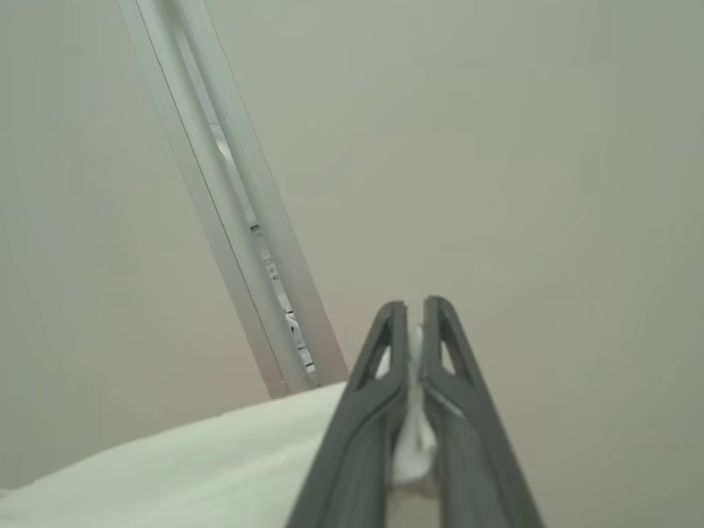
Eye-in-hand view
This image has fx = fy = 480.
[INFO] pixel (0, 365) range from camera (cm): 56.4
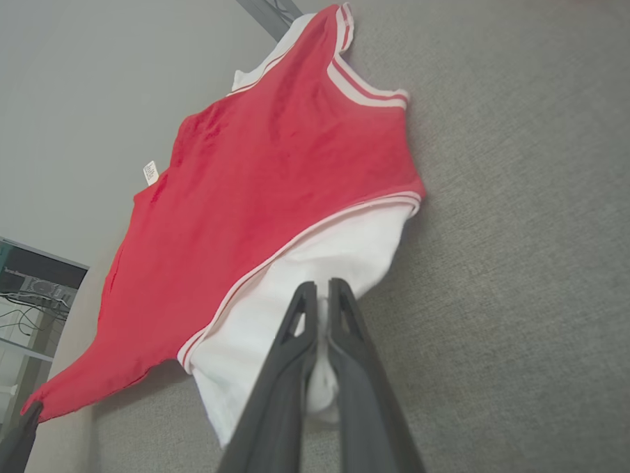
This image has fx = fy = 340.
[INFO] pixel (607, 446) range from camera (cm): 10.4
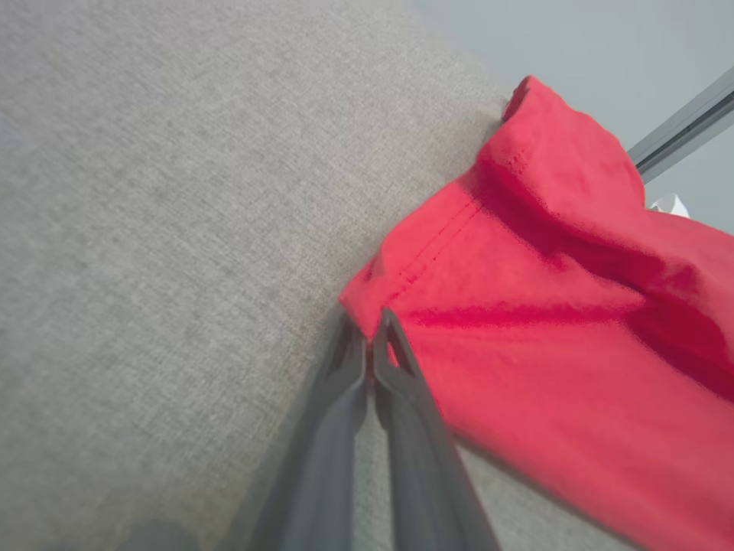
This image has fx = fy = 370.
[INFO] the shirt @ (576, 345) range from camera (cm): 14.6
